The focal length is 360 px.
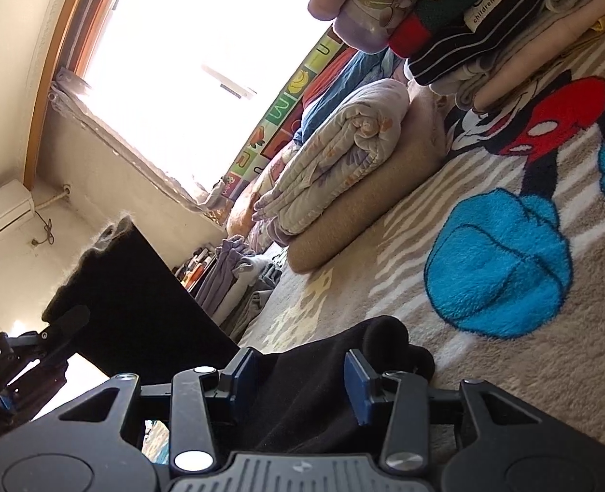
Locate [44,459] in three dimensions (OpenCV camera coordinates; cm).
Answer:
(-4.7, 3.7, 4.4)

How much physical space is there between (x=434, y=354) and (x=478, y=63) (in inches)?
9.61

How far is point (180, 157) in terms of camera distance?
1976mm

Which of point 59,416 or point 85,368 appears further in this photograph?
point 85,368

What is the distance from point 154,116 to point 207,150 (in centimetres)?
42.4

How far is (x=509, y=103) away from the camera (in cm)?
25.2

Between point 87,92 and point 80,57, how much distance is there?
0.902 ft

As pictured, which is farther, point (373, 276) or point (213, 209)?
point (213, 209)

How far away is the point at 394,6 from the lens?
9.34 inches

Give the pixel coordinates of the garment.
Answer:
(380, 337)

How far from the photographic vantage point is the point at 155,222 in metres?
2.31

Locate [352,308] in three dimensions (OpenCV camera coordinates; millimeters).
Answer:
(38, 47, 271)

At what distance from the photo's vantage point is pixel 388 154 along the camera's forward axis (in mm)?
334

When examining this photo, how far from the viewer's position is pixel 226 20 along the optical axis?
164.5cm

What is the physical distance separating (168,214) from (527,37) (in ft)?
7.53

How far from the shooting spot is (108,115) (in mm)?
1896

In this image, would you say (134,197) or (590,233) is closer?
(590,233)

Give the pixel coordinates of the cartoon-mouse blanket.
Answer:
(545,380)

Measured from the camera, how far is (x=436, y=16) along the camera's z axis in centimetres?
23.5
